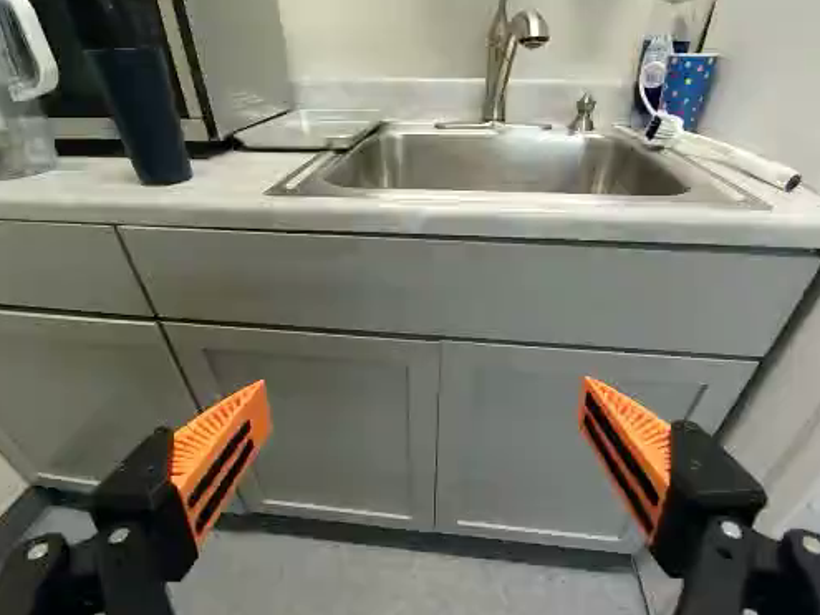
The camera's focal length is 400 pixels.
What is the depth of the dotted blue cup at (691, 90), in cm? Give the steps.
Real span ~ 7.7 cm
Endpoints: (665, 85), (707, 93)
Apparent span = sqrt((707 - 665)**2 + (93 - 85)**2) = 43 px
Depth = focal length * real span / apparent span = 400 * 7.7 / 43 = 71.6 cm
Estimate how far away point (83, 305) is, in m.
0.63
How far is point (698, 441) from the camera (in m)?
0.13
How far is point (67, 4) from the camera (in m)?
0.56
